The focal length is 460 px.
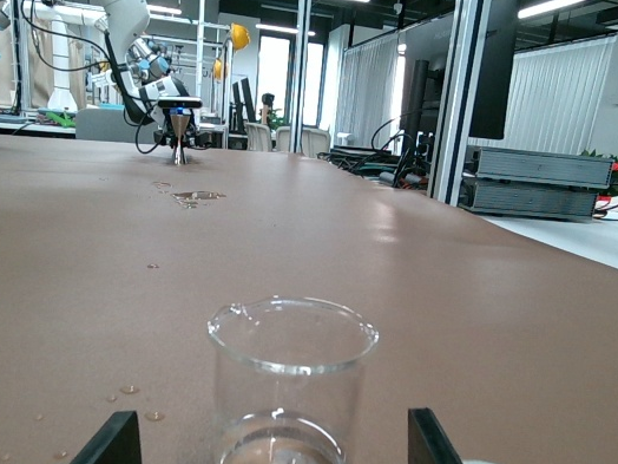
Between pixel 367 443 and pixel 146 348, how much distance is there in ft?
0.406

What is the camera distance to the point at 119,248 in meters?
0.403

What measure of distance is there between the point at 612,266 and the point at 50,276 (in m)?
0.596

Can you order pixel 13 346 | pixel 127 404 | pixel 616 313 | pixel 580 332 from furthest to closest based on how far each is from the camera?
pixel 616 313 → pixel 580 332 → pixel 13 346 → pixel 127 404

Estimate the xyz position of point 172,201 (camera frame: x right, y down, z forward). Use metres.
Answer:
(-0.191, -0.043, 0.641)

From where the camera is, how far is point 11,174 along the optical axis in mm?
747

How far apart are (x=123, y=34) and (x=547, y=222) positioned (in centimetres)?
104.7

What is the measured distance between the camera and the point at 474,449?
0.180 m

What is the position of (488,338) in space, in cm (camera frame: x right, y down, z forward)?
(11.3, 6.7, 28.6)

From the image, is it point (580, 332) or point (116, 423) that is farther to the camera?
point (580, 332)

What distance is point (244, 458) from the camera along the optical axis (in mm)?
163

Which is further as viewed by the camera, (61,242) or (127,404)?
(61,242)

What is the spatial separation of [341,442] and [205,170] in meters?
0.906

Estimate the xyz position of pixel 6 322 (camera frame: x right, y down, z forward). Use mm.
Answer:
(-168, 50, 248)

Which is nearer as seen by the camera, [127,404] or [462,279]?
[127,404]

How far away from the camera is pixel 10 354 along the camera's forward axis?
0.216 metres

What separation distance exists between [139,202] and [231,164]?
0.632 metres

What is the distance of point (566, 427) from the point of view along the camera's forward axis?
0.199 m

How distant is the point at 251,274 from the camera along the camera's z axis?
14.41 inches

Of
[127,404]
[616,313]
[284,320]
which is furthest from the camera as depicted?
[616,313]

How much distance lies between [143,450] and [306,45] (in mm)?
1795

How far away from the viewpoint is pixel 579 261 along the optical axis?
0.506 meters

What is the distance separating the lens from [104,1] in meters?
1.106
